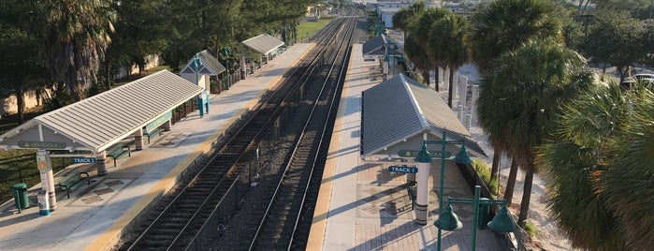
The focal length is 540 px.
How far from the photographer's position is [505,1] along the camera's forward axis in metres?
18.7

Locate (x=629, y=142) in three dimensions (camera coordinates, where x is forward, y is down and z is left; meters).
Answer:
(6.00, 0.19, -3.36)

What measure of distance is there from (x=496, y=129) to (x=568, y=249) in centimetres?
432

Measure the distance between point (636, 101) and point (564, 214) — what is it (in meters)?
1.81

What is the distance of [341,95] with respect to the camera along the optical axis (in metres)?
37.5

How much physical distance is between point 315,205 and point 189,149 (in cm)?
820

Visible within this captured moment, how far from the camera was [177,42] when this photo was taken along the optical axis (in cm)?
3969

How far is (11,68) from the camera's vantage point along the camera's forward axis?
27.1 m

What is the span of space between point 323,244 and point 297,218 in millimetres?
2515

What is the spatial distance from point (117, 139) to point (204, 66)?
15.7 metres

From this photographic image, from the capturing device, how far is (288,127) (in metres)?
29.0

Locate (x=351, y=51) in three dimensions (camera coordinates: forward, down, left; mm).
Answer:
(71562, -9729, -3222)

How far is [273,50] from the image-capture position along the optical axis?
5112 cm

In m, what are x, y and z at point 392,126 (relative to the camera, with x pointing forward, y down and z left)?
(16.25, 0.04, -1.97)

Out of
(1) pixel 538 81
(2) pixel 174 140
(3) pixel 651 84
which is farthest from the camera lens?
(2) pixel 174 140

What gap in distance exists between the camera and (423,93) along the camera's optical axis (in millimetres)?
22062

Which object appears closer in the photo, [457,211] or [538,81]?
[538,81]

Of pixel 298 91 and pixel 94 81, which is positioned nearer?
pixel 94 81

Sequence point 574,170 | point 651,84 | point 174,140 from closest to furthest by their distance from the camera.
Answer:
1. point 574,170
2. point 651,84
3. point 174,140

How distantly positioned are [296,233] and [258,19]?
123 feet

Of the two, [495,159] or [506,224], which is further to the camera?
[495,159]

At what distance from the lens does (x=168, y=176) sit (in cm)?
1934

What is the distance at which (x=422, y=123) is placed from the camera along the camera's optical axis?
591 inches
